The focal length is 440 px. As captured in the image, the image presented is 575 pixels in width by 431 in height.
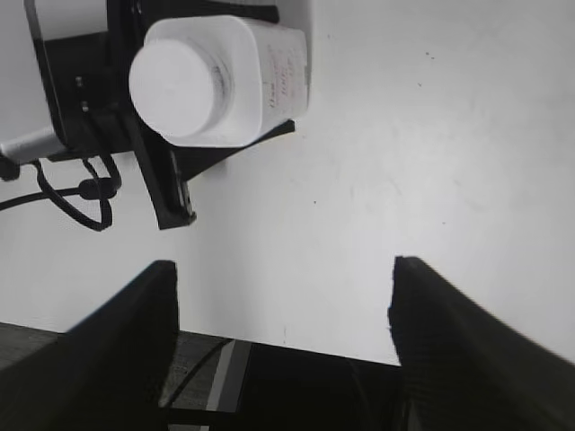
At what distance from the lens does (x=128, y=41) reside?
9.20 inches

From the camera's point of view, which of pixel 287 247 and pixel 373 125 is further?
pixel 287 247

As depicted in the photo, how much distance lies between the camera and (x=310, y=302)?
1.113 feet

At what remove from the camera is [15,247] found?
0.415m

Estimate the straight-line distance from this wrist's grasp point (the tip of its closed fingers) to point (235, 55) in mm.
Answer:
111

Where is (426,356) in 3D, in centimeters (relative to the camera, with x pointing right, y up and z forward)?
(3.0, -3.5, 9.8)

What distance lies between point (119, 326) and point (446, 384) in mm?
64

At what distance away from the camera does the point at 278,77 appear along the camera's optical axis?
215mm

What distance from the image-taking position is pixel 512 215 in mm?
273

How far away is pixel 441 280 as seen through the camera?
104 mm

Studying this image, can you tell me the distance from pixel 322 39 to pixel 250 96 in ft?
0.333

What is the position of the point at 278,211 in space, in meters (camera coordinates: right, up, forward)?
(-0.008, -0.009, 0.321)

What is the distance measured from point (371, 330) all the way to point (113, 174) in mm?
213

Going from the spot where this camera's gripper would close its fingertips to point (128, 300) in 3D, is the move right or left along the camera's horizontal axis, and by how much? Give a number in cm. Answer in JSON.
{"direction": "left", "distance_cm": 3.3}

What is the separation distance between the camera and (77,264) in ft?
1.307

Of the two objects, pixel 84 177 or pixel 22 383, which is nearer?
pixel 22 383

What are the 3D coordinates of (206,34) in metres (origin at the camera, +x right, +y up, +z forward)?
(-0.034, 0.067, 0.180)

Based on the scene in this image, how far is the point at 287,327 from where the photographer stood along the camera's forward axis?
354 millimetres

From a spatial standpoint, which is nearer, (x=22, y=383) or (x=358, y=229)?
(x=22, y=383)

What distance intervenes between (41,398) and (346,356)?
31.1 centimetres

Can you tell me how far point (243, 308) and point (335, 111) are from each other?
177mm

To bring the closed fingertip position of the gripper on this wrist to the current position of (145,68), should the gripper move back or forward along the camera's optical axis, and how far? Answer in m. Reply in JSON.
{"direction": "forward", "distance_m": 0.058}

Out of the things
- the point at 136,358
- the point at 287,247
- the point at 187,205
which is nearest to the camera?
the point at 136,358

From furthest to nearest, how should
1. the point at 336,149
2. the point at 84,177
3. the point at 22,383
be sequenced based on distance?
the point at 84,177 > the point at 336,149 > the point at 22,383

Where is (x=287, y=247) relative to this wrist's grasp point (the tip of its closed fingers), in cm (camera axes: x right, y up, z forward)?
(0.0, -1.1, 20.7)

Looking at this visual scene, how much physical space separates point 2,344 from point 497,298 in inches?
61.62

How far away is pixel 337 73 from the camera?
27.7cm
